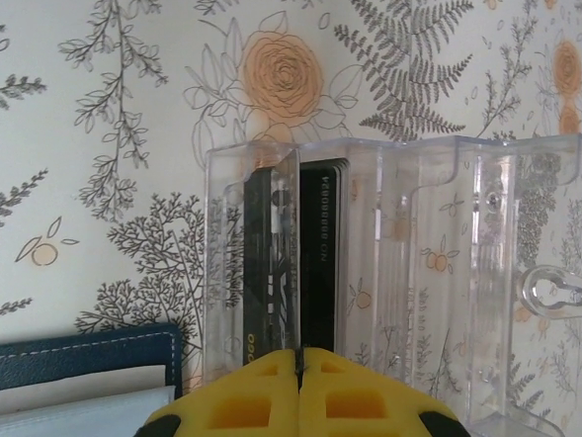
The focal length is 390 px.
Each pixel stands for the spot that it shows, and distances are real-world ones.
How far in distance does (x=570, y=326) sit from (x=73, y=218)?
1.135 feet

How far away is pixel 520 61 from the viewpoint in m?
0.253

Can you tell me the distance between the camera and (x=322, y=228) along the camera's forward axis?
12.3cm

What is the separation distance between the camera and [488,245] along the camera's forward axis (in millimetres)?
242

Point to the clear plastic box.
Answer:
(449, 243)

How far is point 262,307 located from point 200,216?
4.4 centimetres

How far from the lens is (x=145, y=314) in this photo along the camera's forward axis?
145mm

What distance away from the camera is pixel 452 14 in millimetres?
220

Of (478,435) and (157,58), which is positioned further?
(478,435)

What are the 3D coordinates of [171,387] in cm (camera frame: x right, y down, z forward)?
(-4.4, 6.2, 14.0)

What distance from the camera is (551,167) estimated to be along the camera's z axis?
0.891 ft

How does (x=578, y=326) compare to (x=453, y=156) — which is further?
(x=578, y=326)

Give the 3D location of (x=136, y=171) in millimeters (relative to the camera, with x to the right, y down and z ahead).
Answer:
(-57, -17, 143)

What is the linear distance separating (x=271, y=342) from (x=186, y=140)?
8.3cm

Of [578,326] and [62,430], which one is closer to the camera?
[62,430]

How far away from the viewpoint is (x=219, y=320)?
0.522ft

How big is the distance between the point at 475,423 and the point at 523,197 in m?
0.152

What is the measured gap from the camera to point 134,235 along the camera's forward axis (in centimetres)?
14.3
